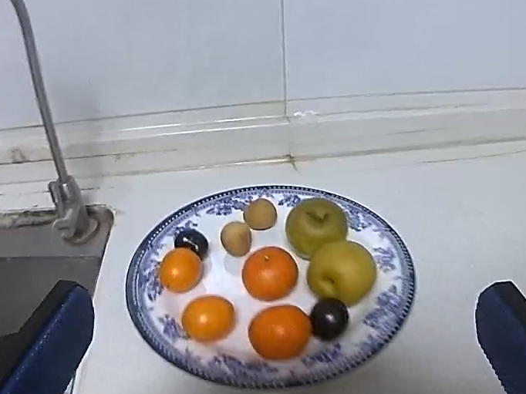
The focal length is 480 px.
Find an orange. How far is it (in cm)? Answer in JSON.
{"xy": [271, 273], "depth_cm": 33.3}
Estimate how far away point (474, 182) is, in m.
0.47
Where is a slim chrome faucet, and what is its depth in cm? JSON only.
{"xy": [73, 220], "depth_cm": 40.4}
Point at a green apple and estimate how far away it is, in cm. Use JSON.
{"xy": [338, 269], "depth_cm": 31.6}
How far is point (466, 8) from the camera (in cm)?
47.3
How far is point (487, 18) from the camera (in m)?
0.48
